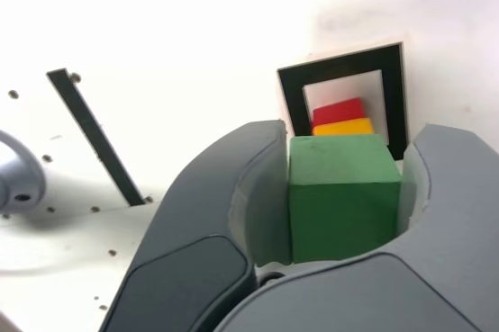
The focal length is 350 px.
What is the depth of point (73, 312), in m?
0.480
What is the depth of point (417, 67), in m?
0.273
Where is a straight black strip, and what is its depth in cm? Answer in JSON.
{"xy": [58, 78], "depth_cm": 29.5}
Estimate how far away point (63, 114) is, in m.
0.314
